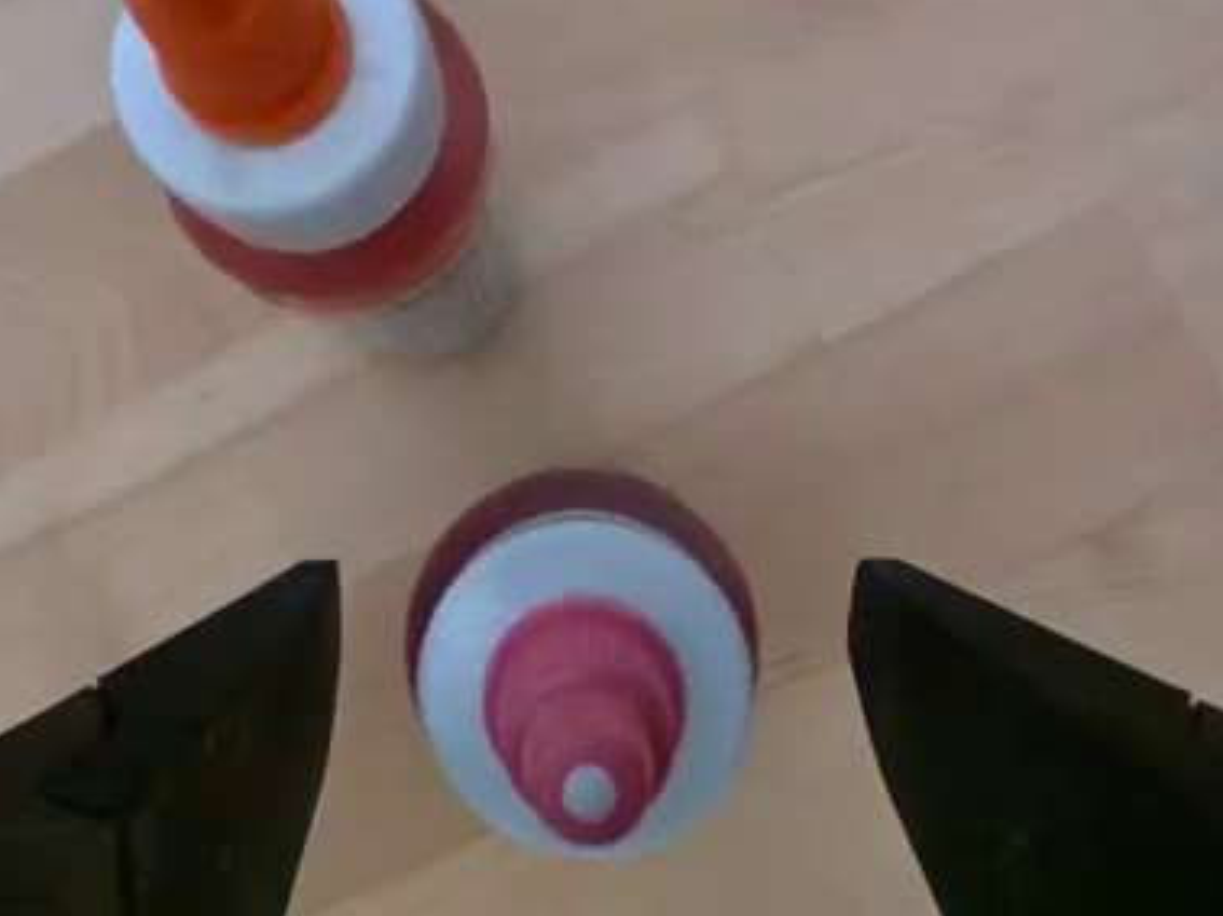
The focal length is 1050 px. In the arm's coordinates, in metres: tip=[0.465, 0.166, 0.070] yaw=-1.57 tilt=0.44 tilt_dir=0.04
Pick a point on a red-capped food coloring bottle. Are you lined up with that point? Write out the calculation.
Red-capped food coloring bottle: at (577, 645)
Going straight down, the gripper lands at: (565, 610)
Offset right in the picture ~ -0.001 m
Offset up in the picture ~ -0.001 m
Picture right, in the arm's axes = (cos(yaw), sin(yaw)) = (cos(-1.57), sin(-1.57)) = (0.001, -1.000)
Picture up, in the arm's axes = (-sin(yaw), cos(yaw)) = (1.000, 0.001)
Move = offset right * picture right + offset up * picture up = -0.001 * (0.001, -1.000) + (-0.001) * (1.000, 0.001) = (-0.001, 0.001) m
Target = tip + move = (0.465, 0.166) + (-0.001, 0.001) = (0.464, 0.167) m
Distance to move = sqrt((-0.001)**2 + 0.001**2) = 0.001 m
Lined up (within 0.02 m)? 0.001 < 0.02, so yes
